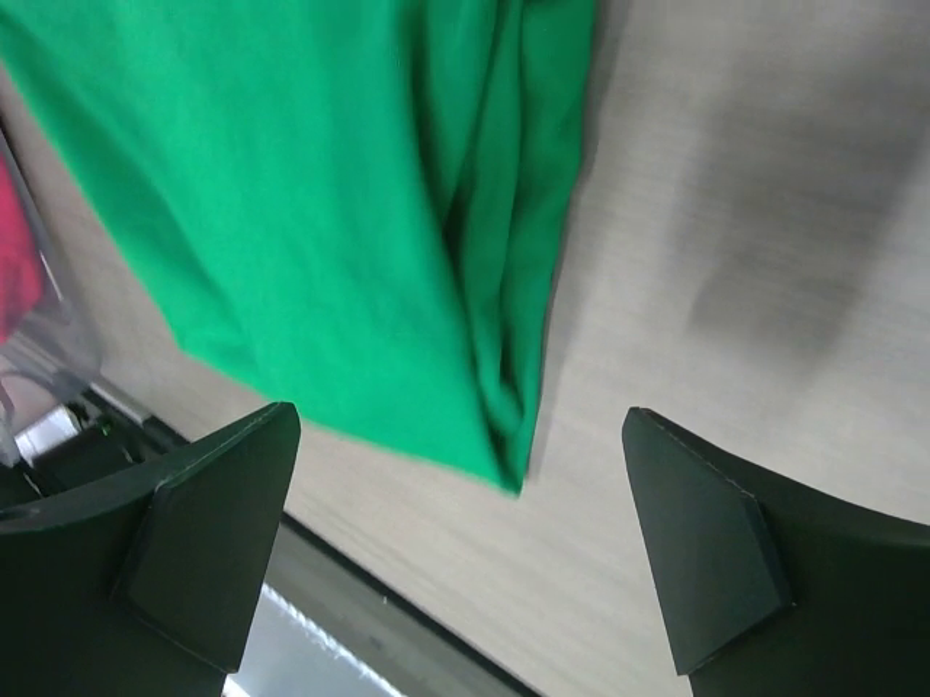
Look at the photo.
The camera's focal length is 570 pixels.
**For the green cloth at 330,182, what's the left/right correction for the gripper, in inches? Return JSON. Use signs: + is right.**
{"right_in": -1.6}

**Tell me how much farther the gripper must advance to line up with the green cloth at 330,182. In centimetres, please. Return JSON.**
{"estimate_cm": 6.9}

